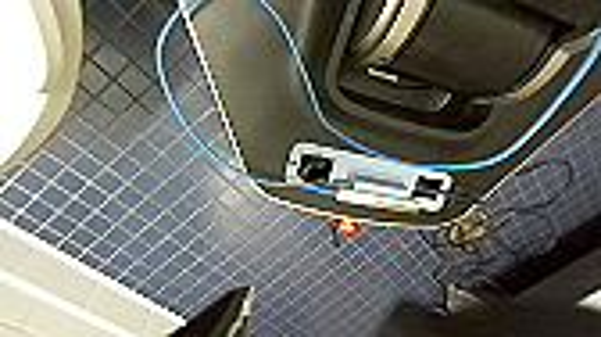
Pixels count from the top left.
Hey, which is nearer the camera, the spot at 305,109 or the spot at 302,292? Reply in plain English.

the spot at 305,109

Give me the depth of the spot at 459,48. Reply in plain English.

Estimated at 27.5 centimeters.

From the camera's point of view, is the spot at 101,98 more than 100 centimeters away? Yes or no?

No

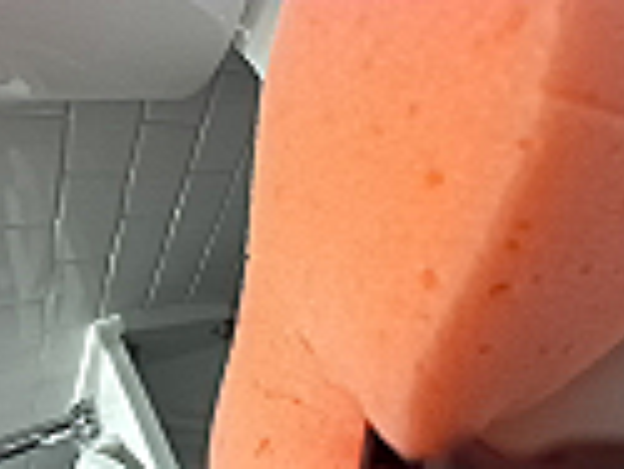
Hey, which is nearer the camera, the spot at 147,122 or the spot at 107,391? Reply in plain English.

the spot at 147,122

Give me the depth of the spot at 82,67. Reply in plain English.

Estimated at 30.5 centimeters.

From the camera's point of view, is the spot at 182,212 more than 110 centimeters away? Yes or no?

No

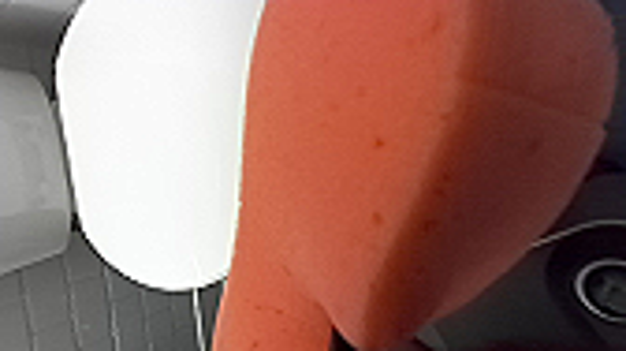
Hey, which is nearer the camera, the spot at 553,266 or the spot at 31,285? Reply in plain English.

the spot at 553,266

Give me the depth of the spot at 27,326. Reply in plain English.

Estimated at 70.4 centimeters.

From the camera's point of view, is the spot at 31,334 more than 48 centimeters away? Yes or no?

Yes

